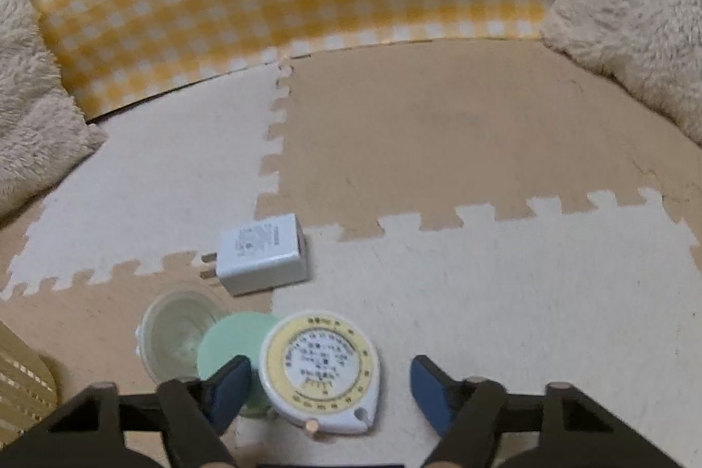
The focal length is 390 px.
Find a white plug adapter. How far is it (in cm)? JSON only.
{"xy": [264, 253], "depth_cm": 19.9}
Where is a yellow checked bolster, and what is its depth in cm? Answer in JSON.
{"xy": [273, 1], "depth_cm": 33.9}
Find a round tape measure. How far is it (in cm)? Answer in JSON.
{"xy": [320, 368], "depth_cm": 15.4}
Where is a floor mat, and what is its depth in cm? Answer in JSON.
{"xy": [506, 280], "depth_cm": 18.8}
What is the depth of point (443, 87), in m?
0.313
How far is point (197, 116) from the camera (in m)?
0.365
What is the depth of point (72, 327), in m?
0.225
